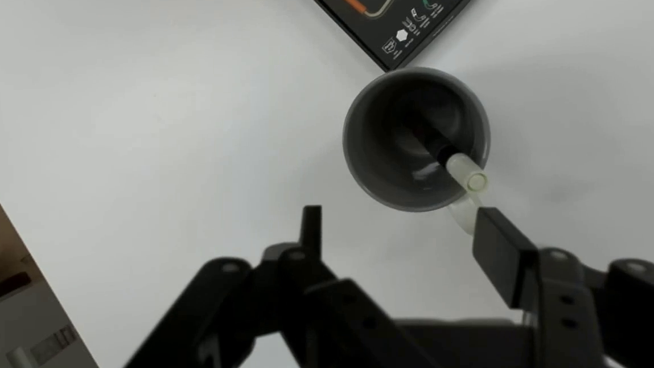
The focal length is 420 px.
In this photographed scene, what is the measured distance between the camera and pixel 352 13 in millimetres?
327

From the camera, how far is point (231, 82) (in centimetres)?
40.7

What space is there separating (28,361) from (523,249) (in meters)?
1.364

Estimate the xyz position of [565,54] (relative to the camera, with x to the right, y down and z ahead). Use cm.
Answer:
(18.6, -10.1, 32.6)

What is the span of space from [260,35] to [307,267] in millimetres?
320

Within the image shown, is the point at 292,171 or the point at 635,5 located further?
the point at 292,171

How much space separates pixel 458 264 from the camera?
1.288 ft

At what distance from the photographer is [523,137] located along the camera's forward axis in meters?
0.349

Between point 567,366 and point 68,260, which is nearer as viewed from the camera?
point 567,366

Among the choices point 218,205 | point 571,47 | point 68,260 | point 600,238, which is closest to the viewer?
point 571,47

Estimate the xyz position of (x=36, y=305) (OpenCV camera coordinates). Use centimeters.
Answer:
(-81.5, 33.9, 116.9)

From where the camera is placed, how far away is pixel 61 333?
1198mm

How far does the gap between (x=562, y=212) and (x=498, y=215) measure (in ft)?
0.806

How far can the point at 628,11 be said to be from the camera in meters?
0.309

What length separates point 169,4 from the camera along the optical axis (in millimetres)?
404

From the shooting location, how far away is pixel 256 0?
380mm

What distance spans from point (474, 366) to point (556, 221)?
32.3 centimetres

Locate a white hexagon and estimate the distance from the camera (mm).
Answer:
[402,35], 321 mm
